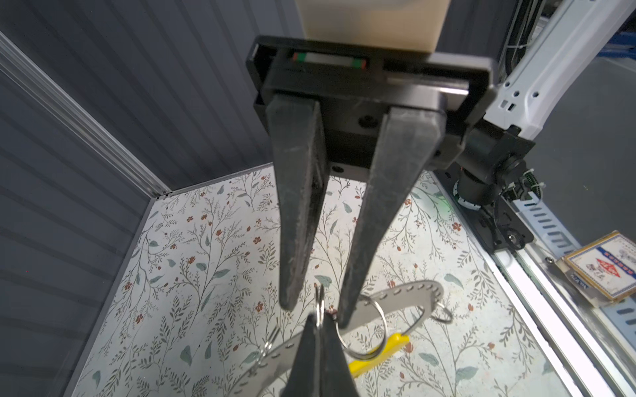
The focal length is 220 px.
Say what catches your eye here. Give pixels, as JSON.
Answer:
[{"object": "keyring", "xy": [385, 332]}]

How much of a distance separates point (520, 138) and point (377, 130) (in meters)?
0.298

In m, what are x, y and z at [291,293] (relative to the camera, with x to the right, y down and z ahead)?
(-0.011, 0.035, 0.089)

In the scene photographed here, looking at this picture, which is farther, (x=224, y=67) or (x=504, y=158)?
(x=224, y=67)

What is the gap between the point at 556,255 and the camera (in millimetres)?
325

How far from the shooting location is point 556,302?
0.965ft

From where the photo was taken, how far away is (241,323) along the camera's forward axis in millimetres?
377

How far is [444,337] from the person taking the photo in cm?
30.1

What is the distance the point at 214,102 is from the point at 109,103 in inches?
9.04

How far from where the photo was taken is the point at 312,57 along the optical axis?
3.64 inches

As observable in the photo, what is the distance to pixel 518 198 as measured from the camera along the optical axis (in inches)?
15.36

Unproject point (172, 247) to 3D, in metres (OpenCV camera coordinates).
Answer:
(-0.336, 0.106, 0.516)

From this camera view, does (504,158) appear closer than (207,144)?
Yes

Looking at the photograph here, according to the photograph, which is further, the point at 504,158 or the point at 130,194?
the point at 130,194

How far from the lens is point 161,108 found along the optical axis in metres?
0.528

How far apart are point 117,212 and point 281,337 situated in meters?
0.534

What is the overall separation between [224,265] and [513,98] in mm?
526

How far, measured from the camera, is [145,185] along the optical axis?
65.6 centimetres
